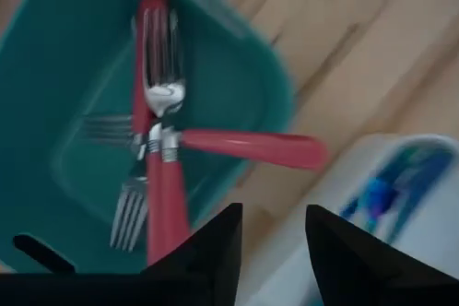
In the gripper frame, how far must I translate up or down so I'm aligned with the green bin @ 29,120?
up: 1.8 cm
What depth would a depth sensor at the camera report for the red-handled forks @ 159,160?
21.1 cm
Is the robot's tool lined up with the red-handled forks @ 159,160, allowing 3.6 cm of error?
nope
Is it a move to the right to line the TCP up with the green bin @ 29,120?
nope
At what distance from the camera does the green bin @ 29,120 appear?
20.0 cm
